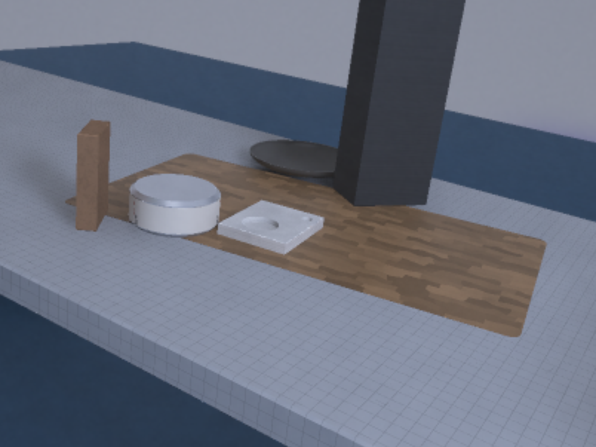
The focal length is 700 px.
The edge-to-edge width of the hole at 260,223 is 3.5 cm.
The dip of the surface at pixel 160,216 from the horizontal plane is 90°.
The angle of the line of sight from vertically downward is 69°.
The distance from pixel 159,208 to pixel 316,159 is 34.0 cm.
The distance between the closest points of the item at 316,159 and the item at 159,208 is 14.9 cm.
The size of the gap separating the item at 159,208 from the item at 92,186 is 2.2 cm.
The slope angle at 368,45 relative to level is 90°.
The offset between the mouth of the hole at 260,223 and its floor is 0.5 cm.
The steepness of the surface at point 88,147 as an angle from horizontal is 90°.
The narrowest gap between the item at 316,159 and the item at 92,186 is 22.2 cm.
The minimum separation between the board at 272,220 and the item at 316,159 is 10.6 cm.
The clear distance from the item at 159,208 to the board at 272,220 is 0.5 cm.
